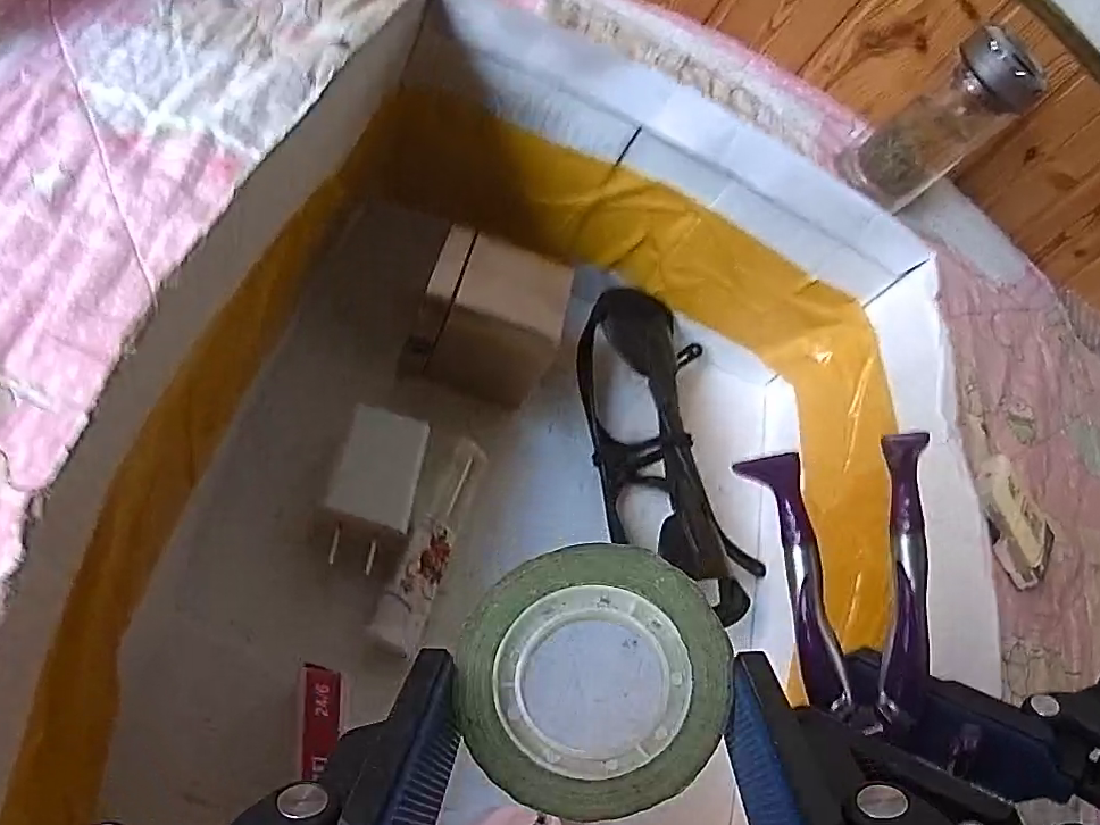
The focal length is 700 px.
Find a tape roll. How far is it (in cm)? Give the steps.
Location: (594, 661)
Opposite edges: (593, 544), (593, 821)
Size in pixels = 821 - 544 = 277 px
Physical size ≈ 4.8 cm
Depth = focal length × physical size / size in pixels = 700 × 4.8 / 277 = 12.1 cm
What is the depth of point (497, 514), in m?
0.259
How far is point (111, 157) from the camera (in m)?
0.239
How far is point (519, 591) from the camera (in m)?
0.119
